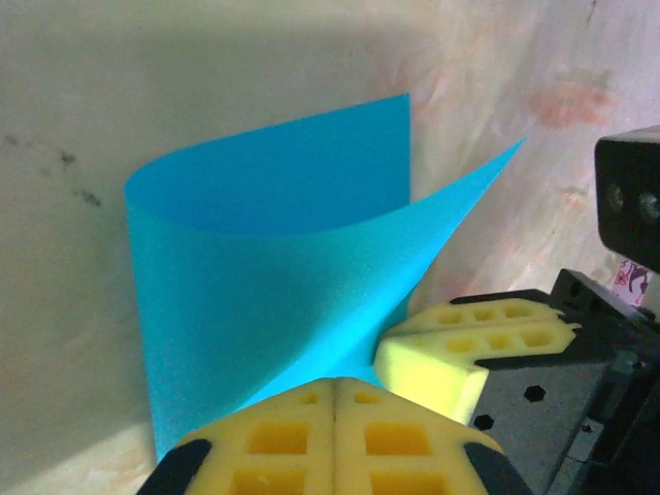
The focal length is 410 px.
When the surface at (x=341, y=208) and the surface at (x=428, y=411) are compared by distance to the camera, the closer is the surface at (x=428, y=411).
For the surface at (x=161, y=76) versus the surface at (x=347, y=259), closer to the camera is the surface at (x=161, y=76).
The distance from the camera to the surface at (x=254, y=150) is 87 millimeters.
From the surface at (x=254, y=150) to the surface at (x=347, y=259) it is 46 millimeters.
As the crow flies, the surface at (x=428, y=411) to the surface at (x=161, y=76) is 77 millimeters.
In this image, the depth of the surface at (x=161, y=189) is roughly 75 millimeters.
